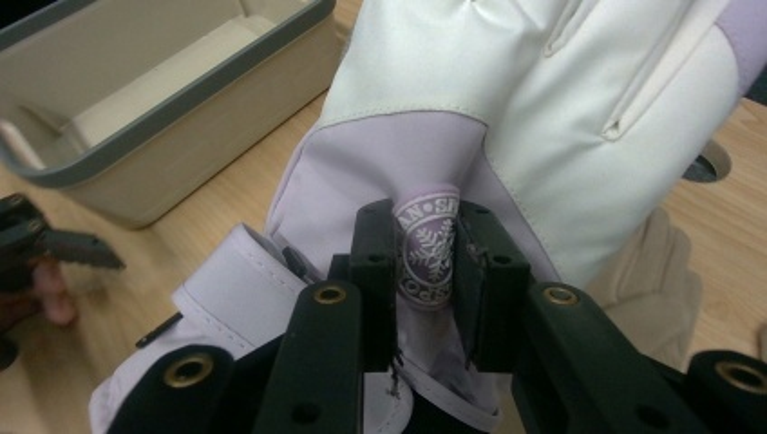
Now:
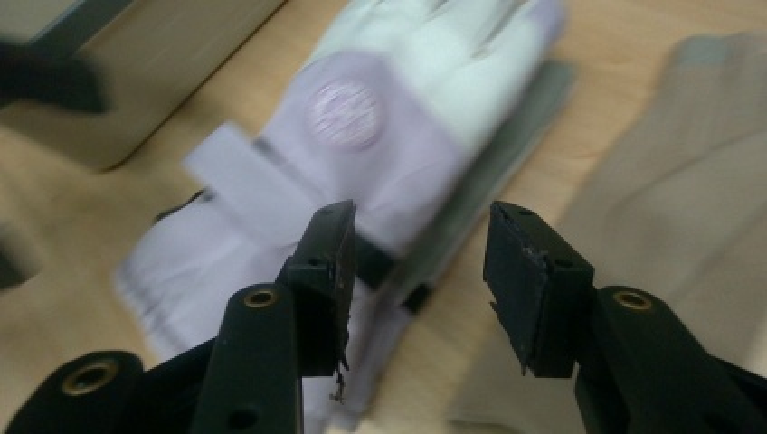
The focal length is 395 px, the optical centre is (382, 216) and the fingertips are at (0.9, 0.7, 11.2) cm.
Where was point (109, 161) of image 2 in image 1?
[137, 224]
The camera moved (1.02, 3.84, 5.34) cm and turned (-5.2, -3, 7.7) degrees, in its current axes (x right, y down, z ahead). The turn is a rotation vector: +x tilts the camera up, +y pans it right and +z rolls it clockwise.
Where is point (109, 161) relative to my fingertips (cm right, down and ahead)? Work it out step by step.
Same point in image 1: (137, 224)
Lens distortion: small
With the camera's turn undone = (137, 224) rotated by (5.2, 3, -7.7) degrees = (166, 219)
Disparity in y = 219 - 161 = 58 px
Pixels from centre = 219 - 216 = 3 px
Depth = (focal length * move down - pixels from centre * move ahead) / disparity = (395 * 3.84 - 3 * 5.34) / 58 = (1516.8 - 16.02) / 58 = 1500.78 / 58 = 25.9 cm
Right of the camera ≈ -18.1 cm
Down from the camera ≈ -3.6 cm
From the fingertips = (right, down, depth) - fingertips = (-18.1, -3.6, 25.9) - (0.9, 0.7, 11.2) = (-19.0, -4.3, 14.7) cm
Between the fingers? no
